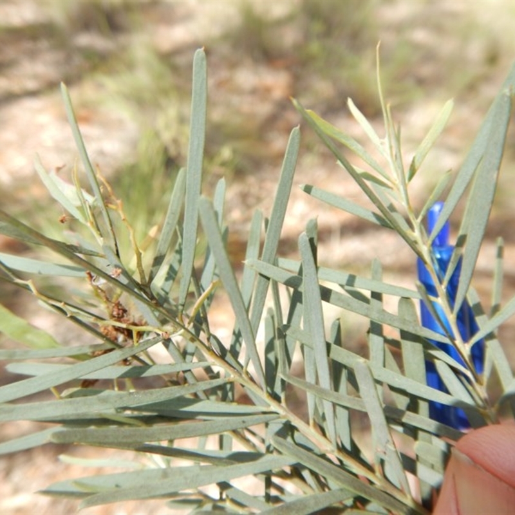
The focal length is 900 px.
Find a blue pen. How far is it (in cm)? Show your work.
Pixel: (432, 324)
Edges: (438, 202), (457, 428)
Apparent size = sqrt((457 - 438)^2 + (428 - 202)^2) = 227 px
Real size: about 4.4 cm
Depth = focal length * real size / apparent size = 900 * 4.4 / 227 = 17.4 cm
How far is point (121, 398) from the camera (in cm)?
12.2
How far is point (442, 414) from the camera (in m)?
0.179
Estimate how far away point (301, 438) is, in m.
0.139
